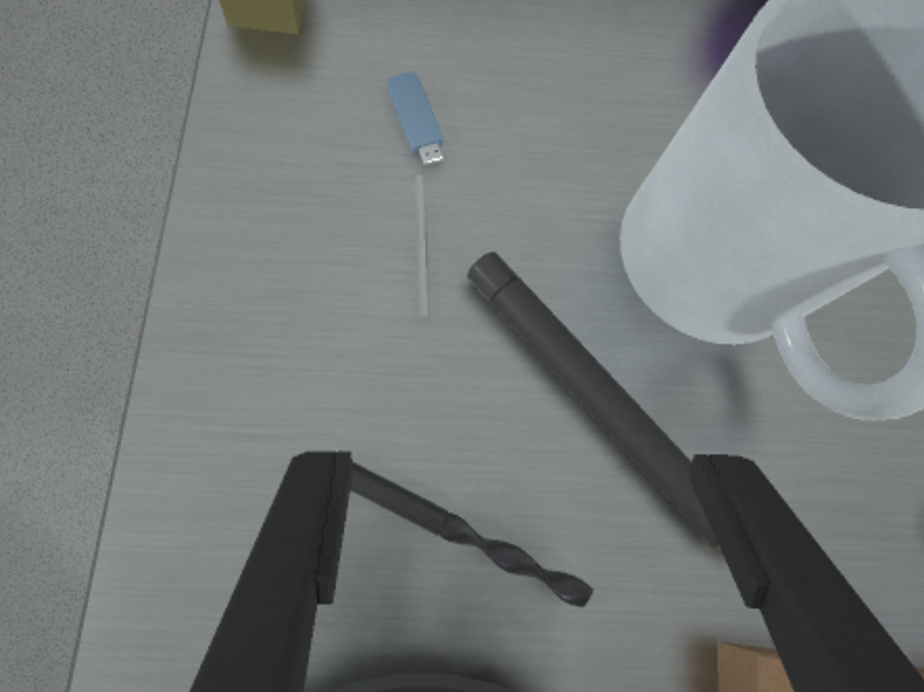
[request] For alignment with the plug, is a rightward move of the end effector required?
[reply] No
[request] For the marker, what's the left/right correction for the gripper?
[reply] Right by 36 millimetres
[request] Determine the left-right offset of the drill bit at (464, 534) from the fingertips.
[reply] Left by 6 millimetres
[request] From fingertips to the mug, what's the distance?
[reply] 178 millimetres
